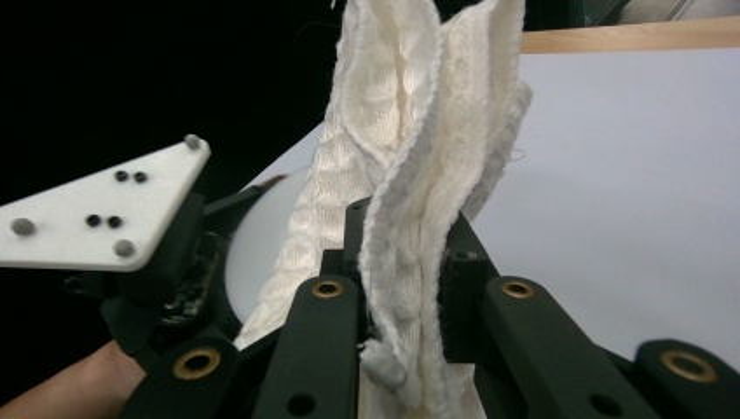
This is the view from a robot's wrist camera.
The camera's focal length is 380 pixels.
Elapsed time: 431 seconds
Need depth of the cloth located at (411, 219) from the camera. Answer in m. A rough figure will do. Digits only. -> 0.09
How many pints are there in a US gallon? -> 8 pints
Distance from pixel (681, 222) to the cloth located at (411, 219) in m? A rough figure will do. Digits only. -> 0.23
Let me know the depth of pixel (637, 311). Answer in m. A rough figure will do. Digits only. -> 0.21
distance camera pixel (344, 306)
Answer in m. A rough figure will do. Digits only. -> 0.07
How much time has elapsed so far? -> The elapsed time is 431 seconds.
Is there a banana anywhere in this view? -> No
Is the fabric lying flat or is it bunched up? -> Bunched up and folded
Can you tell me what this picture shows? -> A black gripper is holding a bunched-up cream textured cloth above a white surface, with a white plate-like bracket and part of someone's hand or arm at the left.
